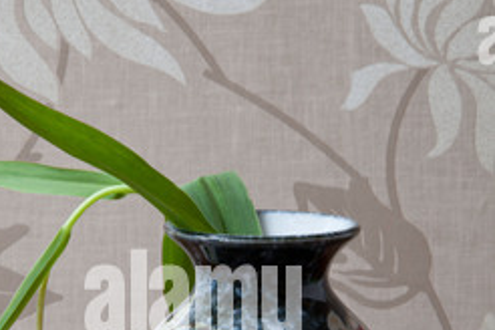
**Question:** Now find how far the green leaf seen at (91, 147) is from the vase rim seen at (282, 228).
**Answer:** roughly 11.3 centimetres

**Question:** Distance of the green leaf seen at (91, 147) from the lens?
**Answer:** roughly 92.4 centimetres

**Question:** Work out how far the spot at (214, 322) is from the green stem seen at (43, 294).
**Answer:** roughly 8.1 centimetres

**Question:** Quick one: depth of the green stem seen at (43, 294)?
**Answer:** roughly 92.2 centimetres

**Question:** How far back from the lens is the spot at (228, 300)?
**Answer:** roughly 92.6 centimetres

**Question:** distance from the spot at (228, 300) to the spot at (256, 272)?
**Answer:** roughly 2.0 centimetres

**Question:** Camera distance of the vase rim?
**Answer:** roughly 98.0 centimetres

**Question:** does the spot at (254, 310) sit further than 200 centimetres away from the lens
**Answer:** no

